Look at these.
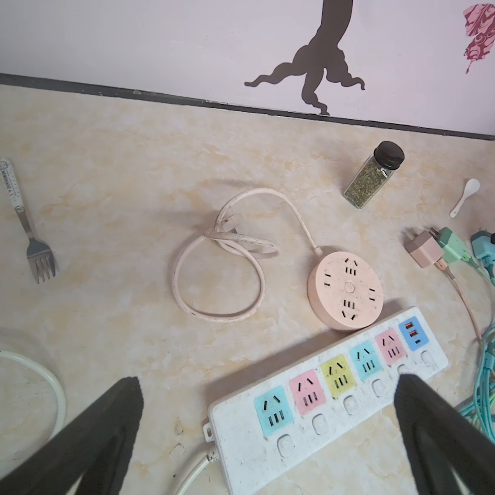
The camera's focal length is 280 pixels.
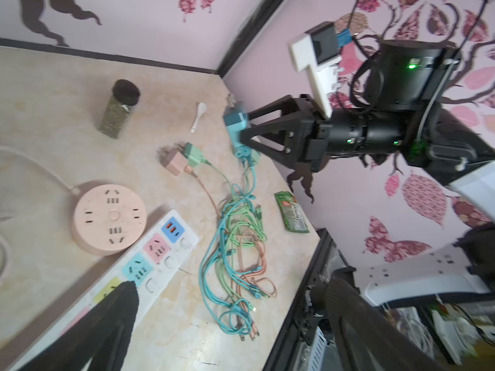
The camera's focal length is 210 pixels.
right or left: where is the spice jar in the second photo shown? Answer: Left.
